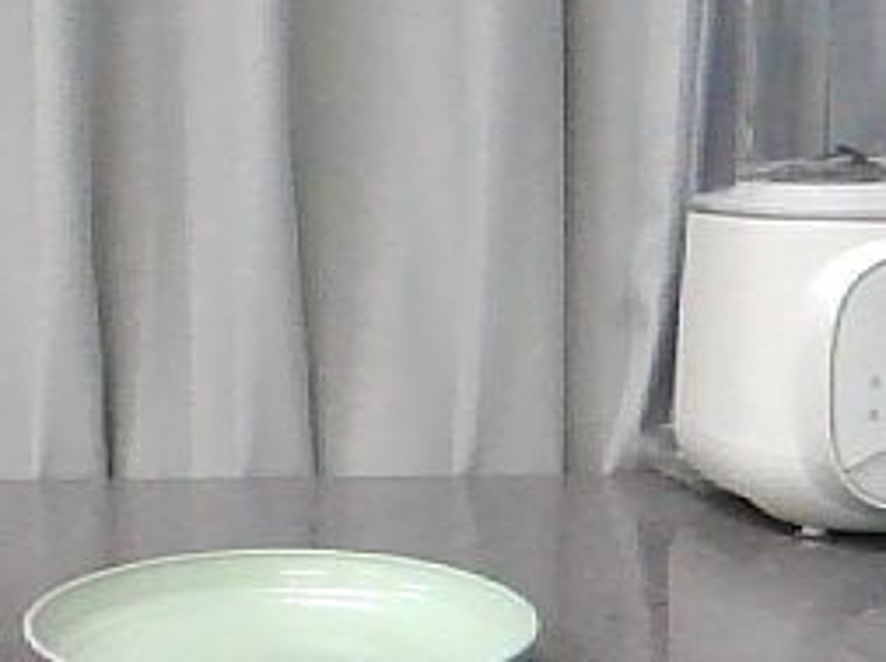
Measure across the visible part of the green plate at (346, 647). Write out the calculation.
Actual span ≈ 18.0 cm
Edge pixels: (33, 647), (530, 647)
Apparent span = 530 - 33 = 497 px
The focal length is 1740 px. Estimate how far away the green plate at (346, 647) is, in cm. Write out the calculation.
Distance from the camera = focal length * actual span / apparent span = 1740 * 18.0 / 497 = 63.0 cm
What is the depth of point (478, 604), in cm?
67.1
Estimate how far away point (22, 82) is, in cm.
100.0
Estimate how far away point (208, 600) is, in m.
0.722
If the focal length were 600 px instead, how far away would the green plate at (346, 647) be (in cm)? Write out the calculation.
Distance from the camera = focal length * actual span / apparent span = 600 * 18.0 / 497 = 21.7 cm
